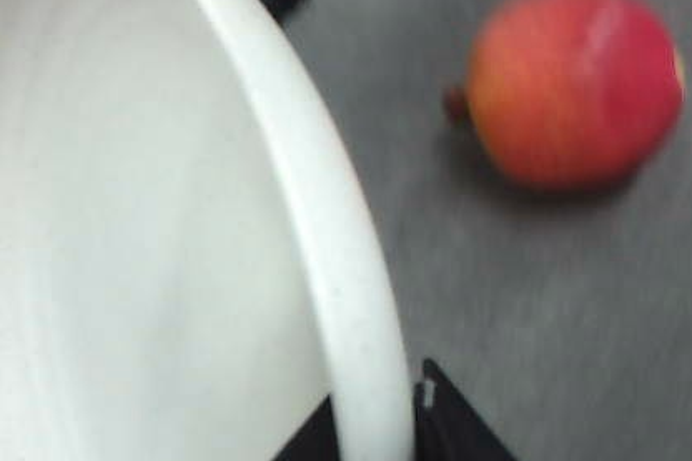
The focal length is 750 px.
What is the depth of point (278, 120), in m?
0.091
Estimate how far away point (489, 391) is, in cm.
28.1
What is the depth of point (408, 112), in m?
0.364
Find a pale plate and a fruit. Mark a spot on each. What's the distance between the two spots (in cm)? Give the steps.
Pale plate: at (162, 257), depth ≈ 18.3 cm
Fruit: at (573, 95), depth ≈ 26.5 cm
Offset across the image ≈ 13.0 cm
Depth offset = 26.5 - 18.3 = 8.2 cm
Total distance = sqrt(offset across the image^2 + depth offset^2) = sqrt(13.0^2 + 8.2^2) = 15.4 cm
